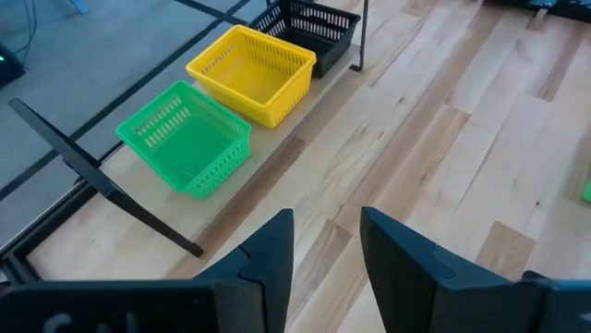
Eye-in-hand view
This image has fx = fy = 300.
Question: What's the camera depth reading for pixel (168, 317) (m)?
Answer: 0.037 m

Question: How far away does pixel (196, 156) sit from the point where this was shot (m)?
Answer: 0.426 m

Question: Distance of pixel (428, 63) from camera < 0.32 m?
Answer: no

